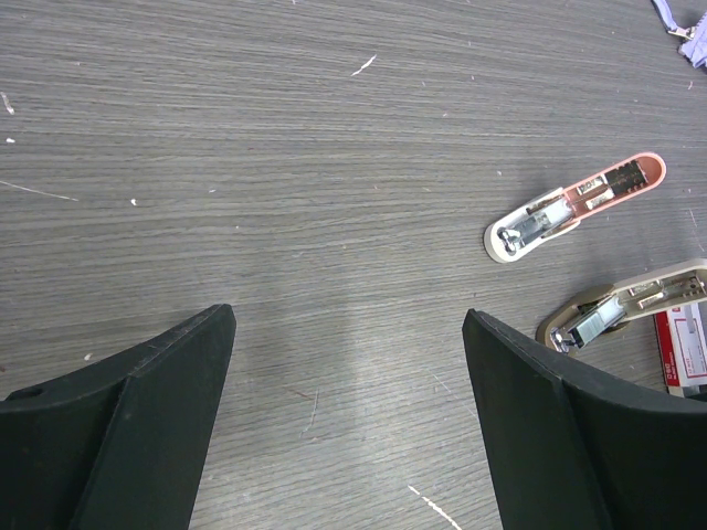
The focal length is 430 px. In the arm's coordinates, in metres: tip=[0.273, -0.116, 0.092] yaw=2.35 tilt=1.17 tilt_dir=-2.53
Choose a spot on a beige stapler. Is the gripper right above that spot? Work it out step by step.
Beige stapler: at (630, 309)
Spot straight below the gripper: (291, 336)
Offset right in the image ~ 0.218 m
Offset up in the image ~ 0.024 m
Image right, in the arm's axes = (cos(yaw), sin(yaw)) = (cos(2.35), sin(2.35)) = (-0.703, 0.711)
Image up, in the arm's axes = (-sin(yaw), cos(yaw)) = (-0.711, -0.703)
Move = offset right * image right + offset up * image up = 0.218 * (-0.703, 0.711) + 0.024 * (-0.711, -0.703) = (-0.170, 0.138) m
Target = tip + move = (0.273, -0.116) + (-0.170, 0.138) = (0.103, 0.022) m
Length of the move = sqrt((-0.170)**2 + 0.138**2) = 0.219 m
Lined up (within 0.02 m)? 0.219 >= 0.02, so no
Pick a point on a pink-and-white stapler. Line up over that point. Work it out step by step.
Pink-and-white stapler: at (574, 207)
Spot straight below the gripper: (291, 336)
Offset right in the image ~ 0.178 m
Offset up in the image ~ 0.089 m
Image right, in the arm's axes = (cos(yaw), sin(yaw)) = (cos(2.35), sin(2.35)) = (-0.703, 0.711)
Image up, in the arm's axes = (-sin(yaw), cos(yaw)) = (-0.711, -0.703)
Move = offset right * image right + offset up * image up = 0.178 * (-0.703, 0.711) + 0.089 * (-0.711, -0.703) = (-0.188, 0.064) m
Target = tip + move = (0.273, -0.116) + (-0.188, 0.064) = (0.085, -0.052) m
Length of the move = sqrt((-0.188)**2 + 0.064**2) = 0.199 m
Lined up to begin with (within 0.02 m)? 0.199 >= 0.02, so no
